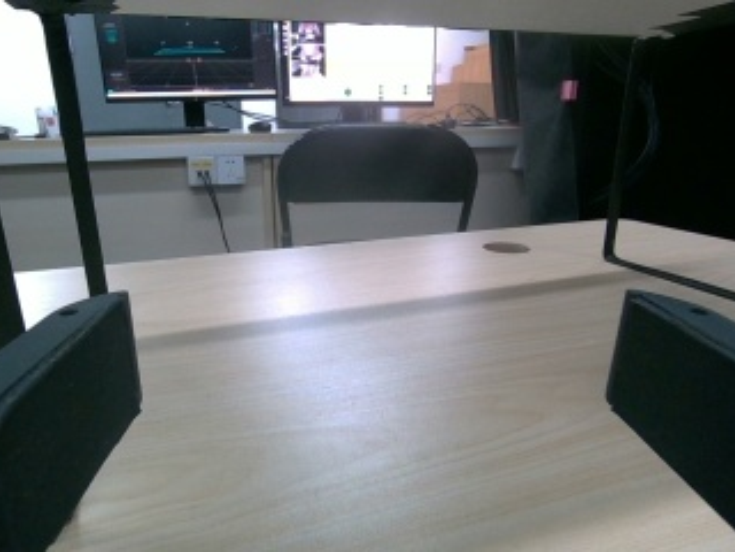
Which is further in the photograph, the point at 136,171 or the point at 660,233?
the point at 136,171

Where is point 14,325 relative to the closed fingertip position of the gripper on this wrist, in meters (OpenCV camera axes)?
(-0.087, 0.006, 0.002)

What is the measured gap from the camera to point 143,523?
174 millimetres

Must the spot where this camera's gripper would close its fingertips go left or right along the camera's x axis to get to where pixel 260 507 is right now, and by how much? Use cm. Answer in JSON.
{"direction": "left", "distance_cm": 4.1}

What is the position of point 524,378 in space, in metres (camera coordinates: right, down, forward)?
(0.088, 0.058, 0.289)

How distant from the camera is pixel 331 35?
1780 mm

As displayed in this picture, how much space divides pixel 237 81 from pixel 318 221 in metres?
0.626

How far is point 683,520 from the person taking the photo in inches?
7.43

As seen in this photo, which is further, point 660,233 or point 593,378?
point 660,233

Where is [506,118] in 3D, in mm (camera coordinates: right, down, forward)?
(539, -617, 2006)

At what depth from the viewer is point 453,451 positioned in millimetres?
222

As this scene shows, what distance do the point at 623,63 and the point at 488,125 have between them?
483mm

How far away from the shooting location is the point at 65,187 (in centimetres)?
132.1

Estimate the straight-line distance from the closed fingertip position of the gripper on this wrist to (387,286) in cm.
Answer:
33.4

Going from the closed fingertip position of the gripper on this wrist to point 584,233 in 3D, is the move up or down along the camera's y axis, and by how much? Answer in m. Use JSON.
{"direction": "up", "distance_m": 0.062}

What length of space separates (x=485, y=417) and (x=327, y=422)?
3.05 inches

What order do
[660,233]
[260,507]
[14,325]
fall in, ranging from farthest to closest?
[660,233], [260,507], [14,325]

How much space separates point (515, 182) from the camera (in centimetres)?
185.4

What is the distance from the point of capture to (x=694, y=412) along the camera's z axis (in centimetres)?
8.3

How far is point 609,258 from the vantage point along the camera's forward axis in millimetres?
536

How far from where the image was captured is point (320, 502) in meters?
0.189

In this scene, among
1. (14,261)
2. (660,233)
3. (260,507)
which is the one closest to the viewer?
(260,507)

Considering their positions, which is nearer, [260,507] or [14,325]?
[14,325]

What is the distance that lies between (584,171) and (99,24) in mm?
1605

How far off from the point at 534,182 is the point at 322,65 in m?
0.850

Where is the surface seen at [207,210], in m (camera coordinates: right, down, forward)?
(-0.490, -0.200, 1.487)

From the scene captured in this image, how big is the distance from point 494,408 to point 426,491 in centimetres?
7.4
